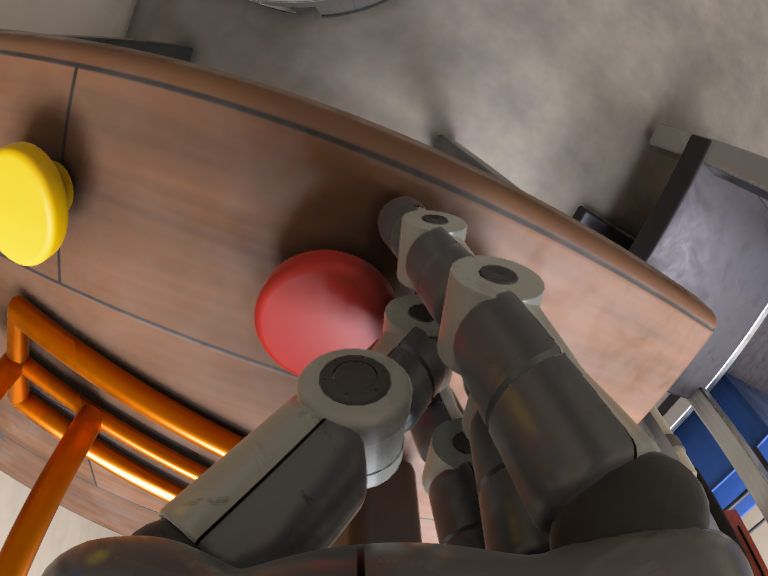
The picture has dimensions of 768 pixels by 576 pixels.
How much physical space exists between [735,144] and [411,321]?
147.5 cm

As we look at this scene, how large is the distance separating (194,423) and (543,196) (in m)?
1.011

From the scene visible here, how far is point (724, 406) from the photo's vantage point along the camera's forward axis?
118.3 centimetres

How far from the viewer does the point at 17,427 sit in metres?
0.242

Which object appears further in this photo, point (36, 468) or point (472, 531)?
point (36, 468)

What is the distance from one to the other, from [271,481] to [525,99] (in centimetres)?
101.8

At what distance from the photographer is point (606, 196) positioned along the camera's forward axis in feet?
3.251

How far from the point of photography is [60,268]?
168mm

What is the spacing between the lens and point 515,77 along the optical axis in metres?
0.840

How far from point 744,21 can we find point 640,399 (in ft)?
4.686

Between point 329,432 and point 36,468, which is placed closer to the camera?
point 329,432

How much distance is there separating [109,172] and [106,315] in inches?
3.26

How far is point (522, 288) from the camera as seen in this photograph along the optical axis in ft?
0.279

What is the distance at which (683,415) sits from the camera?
4.275 feet

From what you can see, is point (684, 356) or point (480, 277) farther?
point (684, 356)

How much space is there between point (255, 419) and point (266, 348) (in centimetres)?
9.6

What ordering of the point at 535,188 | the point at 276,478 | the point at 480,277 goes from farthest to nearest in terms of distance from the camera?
the point at 535,188 > the point at 480,277 > the point at 276,478

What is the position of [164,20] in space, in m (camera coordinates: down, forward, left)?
(-0.672, 0.727, 0.552)

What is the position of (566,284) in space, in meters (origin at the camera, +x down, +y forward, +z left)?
(-0.002, 0.181, -0.090)

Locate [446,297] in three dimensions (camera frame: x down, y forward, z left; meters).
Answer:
(0.002, 0.094, -0.015)

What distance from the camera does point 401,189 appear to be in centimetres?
15.7

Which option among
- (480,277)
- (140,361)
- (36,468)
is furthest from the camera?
(36,468)

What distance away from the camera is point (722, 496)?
161.5 cm
